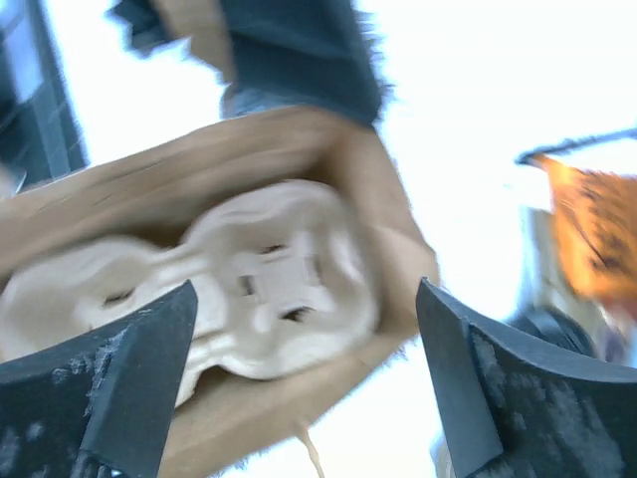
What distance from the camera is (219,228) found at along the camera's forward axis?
0.22 metres

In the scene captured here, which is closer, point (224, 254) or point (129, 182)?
point (129, 182)

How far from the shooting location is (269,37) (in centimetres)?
13.9

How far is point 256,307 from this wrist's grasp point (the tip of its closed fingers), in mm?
85

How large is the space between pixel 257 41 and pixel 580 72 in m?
0.62

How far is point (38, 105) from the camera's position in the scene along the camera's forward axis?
420mm

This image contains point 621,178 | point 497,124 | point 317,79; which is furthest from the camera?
point 497,124

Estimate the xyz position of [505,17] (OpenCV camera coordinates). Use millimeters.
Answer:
(269, -327, 565)

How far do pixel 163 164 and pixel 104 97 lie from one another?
335 mm

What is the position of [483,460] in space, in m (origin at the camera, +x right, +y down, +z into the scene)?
(0.038, 0.051, 0.090)

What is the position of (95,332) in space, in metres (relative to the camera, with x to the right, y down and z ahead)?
(-0.058, 0.023, 0.099)

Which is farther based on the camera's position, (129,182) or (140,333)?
(129,182)

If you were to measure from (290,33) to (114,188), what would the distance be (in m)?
0.10

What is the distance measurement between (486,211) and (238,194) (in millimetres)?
370

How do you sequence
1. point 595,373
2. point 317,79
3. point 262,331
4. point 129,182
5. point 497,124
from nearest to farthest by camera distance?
1. point 595,373
2. point 317,79
3. point 129,182
4. point 262,331
5. point 497,124

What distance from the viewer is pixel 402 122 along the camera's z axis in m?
0.50

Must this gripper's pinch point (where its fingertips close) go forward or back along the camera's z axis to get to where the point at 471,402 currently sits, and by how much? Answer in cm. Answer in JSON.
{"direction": "back", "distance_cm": 5.2}

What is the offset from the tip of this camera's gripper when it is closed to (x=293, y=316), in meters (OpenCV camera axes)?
(-0.010, 0.024, 0.081)

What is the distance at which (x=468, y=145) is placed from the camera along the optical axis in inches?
20.03

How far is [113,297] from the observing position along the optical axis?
21.1 centimetres

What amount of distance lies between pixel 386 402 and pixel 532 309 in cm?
18.2

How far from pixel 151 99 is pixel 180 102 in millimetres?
32

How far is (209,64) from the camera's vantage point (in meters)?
0.14

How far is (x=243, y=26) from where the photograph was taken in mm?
136

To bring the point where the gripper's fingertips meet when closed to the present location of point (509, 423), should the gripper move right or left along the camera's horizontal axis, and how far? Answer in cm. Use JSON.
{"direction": "right", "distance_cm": 4.4}

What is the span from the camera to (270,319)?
0.741ft
